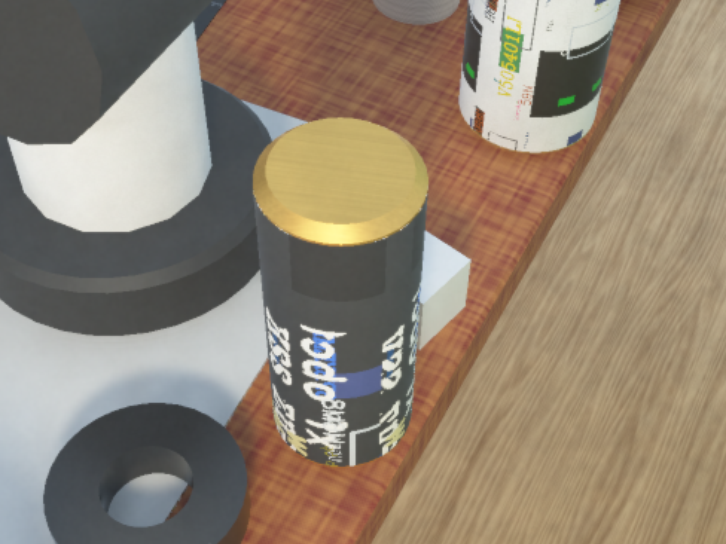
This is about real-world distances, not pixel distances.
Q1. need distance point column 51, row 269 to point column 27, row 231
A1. The distance is about 23 mm.

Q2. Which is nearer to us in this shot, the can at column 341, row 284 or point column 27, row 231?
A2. The can at column 341, row 284 is nearer.

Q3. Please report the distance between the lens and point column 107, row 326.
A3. Depth: 473 mm.

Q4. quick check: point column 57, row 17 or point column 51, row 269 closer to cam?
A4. Point column 57, row 17 is in front.

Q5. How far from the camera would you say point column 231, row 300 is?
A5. Approximately 495 mm.

